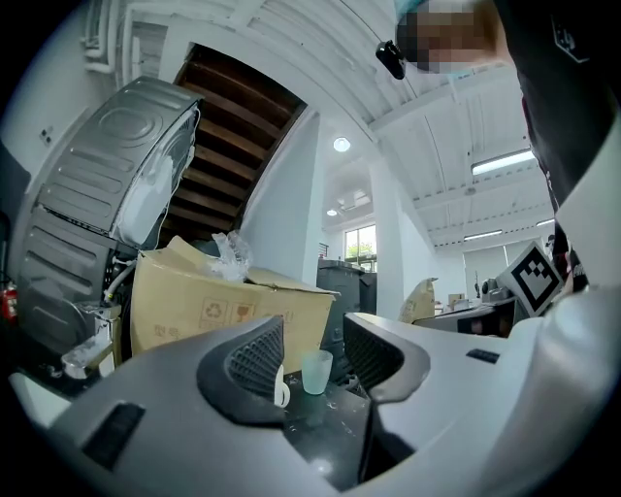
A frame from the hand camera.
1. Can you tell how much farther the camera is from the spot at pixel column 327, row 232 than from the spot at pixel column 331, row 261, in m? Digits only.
4.57
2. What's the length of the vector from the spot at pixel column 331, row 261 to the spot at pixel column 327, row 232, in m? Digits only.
4.64
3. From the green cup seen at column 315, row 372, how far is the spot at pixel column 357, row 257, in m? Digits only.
4.65
